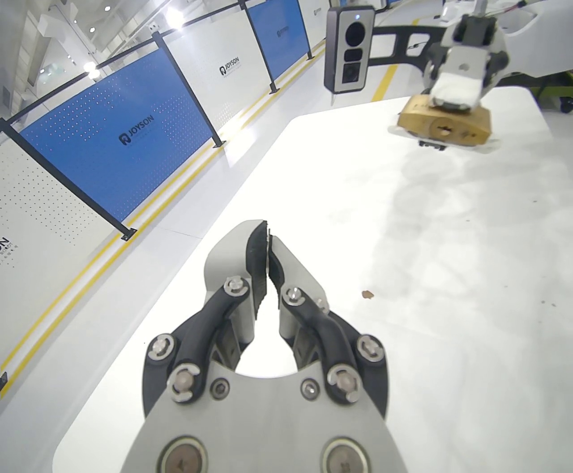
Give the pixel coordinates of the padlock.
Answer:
[447,127]

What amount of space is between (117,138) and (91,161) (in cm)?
29.2

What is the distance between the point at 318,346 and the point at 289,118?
2.715 m

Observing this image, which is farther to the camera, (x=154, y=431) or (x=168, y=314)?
(x=168, y=314)

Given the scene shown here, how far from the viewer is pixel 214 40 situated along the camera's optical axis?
7.396 feet

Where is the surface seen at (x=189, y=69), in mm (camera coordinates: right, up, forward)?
(-839, 1756, 2125)

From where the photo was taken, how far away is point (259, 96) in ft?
9.918

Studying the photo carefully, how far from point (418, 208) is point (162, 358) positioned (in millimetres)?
374

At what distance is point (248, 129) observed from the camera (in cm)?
259.4

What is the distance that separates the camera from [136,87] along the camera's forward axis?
5.783 feet

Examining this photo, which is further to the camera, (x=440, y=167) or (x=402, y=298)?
(x=440, y=167)

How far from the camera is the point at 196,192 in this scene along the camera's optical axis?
2019 millimetres

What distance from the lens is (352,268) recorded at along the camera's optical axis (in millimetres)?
300

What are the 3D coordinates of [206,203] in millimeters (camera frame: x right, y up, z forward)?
(-551, 308, 1834)

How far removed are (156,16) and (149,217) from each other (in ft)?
6.270

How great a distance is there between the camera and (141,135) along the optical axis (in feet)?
6.175

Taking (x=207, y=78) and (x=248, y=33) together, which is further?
(x=248, y=33)

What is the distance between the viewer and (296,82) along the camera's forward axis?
3203mm
